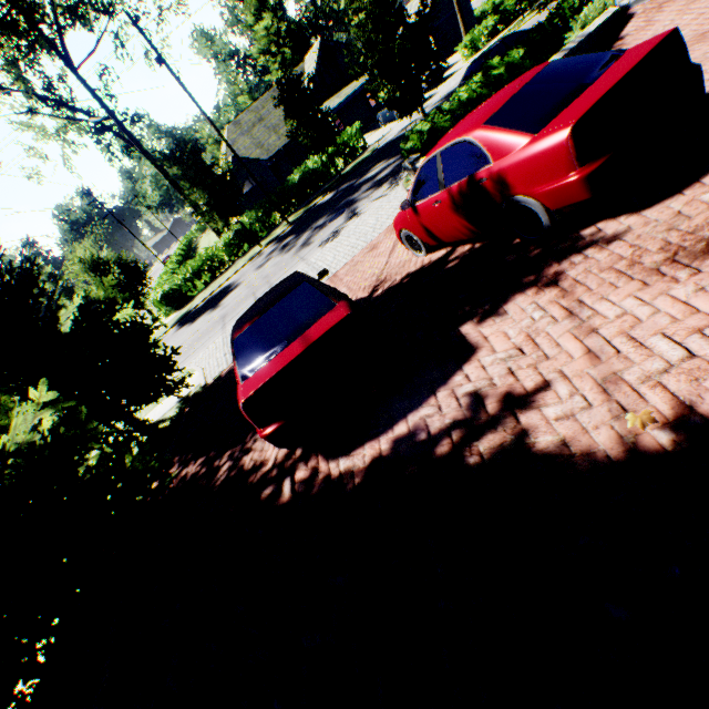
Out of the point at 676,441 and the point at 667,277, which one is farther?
the point at 667,277

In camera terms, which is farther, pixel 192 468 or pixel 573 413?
pixel 192 468

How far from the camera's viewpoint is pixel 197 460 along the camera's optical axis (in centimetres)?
693

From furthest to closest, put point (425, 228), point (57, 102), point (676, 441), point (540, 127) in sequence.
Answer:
point (57, 102) → point (425, 228) → point (540, 127) → point (676, 441)

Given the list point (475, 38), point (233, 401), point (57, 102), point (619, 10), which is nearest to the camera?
point (233, 401)

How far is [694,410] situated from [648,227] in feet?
6.89

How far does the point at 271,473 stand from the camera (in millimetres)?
4617

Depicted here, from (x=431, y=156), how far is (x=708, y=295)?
3.95m

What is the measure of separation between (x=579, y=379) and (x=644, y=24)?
10462 millimetres

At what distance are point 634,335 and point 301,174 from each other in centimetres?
2596

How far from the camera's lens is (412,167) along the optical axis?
10.6m

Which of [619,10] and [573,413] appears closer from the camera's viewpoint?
[573,413]

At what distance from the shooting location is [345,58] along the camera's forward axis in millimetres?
32094

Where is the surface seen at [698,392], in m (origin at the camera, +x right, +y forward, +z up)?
(2.07, 2.13, -0.23)

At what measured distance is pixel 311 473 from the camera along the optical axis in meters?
4.10

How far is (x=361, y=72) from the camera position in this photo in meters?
13.2

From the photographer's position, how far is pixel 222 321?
16312mm

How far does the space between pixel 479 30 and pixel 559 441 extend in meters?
34.8

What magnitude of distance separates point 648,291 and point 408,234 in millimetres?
4695

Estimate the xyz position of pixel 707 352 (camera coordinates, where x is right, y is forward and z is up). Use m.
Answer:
(2.24, 2.25, 0.01)

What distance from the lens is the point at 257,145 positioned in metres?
33.2

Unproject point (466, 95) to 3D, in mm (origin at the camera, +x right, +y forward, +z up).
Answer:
(3539, 11156, 8141)

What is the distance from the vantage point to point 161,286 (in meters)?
24.9
